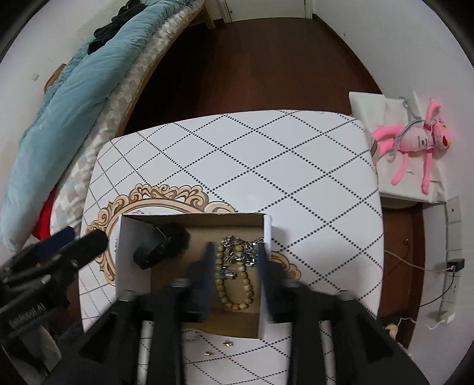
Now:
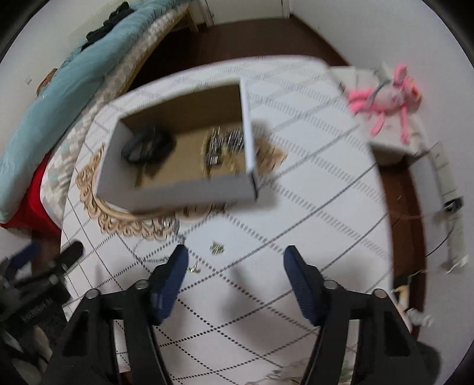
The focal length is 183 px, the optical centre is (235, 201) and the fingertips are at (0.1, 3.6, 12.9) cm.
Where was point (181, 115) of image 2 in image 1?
[197, 220]
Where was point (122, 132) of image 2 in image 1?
[132, 229]
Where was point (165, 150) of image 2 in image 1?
[179, 246]
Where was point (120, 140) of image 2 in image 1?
[130, 237]
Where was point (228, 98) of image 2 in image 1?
[250, 218]
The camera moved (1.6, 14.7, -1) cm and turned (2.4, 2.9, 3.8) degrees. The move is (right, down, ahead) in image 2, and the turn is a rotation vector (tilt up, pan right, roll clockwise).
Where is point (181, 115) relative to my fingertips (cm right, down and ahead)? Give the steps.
In image 1: (197, 220)
Lens distortion: too large to triangulate
Depth by eye ≈ 21.2 cm
Right of the camera ≈ -7.1 cm
Down from the camera ≈ -11.2 cm
From the fingertips = (right, down, depth) - fingertips = (-7.1, -11.2, 21.2) - (0.1, 3.6, 12.9) = (-7.2, -14.8, 8.3) cm
Between the fingers? no
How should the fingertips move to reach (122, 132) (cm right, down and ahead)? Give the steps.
In image 1: (132, 229)
Lens distortion: too large to triangulate
Depth by eye ≈ 20.5 cm
Right of the camera ≈ -15.7 cm
Down from the camera ≈ -9.5 cm
From the fingertips = (right, down, depth) - fingertips = (-15.7, -9.5, 20.5) - (0.1, 3.6, 12.9) = (-15.8, -13.1, 7.6) cm
Between the fingers? no
